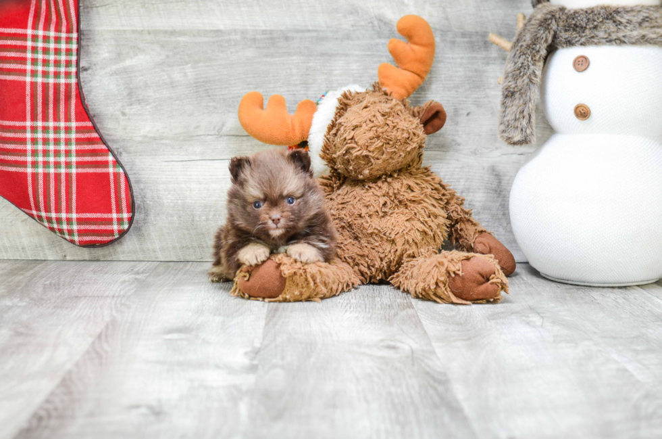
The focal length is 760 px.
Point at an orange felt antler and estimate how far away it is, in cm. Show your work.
Location: (409, 57)
Edge pixels: (395, 97), (421, 18)
Span in the image = √((421 - 395)² + (97 - 18)²) = 83 px
True span ≈ 10.6 cm
Distance = focal length · true span / span in the image = 760 · 10.6 / 83 = 97.1 cm
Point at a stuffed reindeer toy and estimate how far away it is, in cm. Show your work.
Location: (378, 192)
Edge pixels: (342, 88), (421, 297)
Span in the image = √((421 - 342)² + (297 - 88)²) = 223 px
True span ≈ 27.7 cm
Distance = focal length · true span / span in the image = 760 · 27.7 / 223 = 94.4 cm
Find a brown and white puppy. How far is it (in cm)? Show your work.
Location: (272, 214)
Edge pixels: (222, 280), (309, 157)
Span in the image = √((309 - 222)² + (280 - 157)²) = 151 px
True span ≈ 17.3 cm
Distance = focal length · true span / span in the image = 760 · 17.3 / 151 = 87.1 cm
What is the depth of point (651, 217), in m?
0.888
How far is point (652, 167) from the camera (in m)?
0.898
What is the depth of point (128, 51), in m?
1.040
